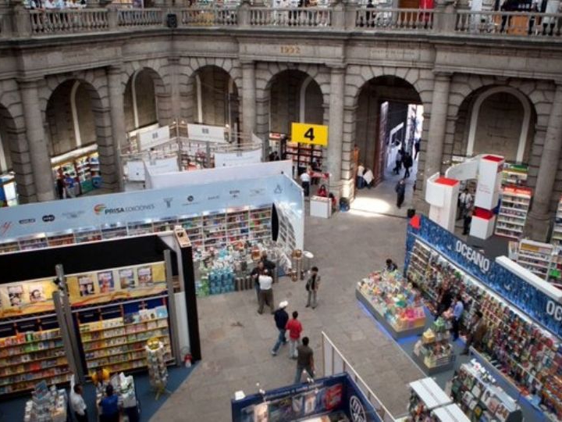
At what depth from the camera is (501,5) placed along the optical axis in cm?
2278

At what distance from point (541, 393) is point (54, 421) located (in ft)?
37.8

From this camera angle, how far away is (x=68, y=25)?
21.4m

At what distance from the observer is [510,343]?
14229 mm

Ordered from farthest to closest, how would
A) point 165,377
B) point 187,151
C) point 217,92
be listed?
point 217,92 → point 187,151 → point 165,377

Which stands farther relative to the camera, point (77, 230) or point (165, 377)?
point (77, 230)

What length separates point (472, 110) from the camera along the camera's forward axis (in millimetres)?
25323

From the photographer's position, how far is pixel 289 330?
15313mm

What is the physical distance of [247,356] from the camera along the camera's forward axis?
15.6 m

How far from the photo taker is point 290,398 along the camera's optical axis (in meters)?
11.0

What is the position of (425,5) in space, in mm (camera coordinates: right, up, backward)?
(6293, 8941, -23581)

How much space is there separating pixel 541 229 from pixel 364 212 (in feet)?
25.1

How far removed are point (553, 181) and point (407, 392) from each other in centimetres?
1202

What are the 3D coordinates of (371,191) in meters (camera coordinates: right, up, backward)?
(4.79, 1.01, -28.56)

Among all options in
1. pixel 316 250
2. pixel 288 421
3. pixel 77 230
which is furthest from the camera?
pixel 316 250

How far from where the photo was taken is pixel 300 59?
24.2 m

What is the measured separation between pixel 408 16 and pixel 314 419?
19680 millimetres

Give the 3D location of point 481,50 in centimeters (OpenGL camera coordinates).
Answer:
(766, 614, -2077)

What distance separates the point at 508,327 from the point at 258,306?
7635mm

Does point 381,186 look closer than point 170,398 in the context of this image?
No

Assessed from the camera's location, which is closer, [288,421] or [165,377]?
[288,421]

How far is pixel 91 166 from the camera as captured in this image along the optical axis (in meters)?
28.2

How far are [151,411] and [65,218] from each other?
7.15 metres
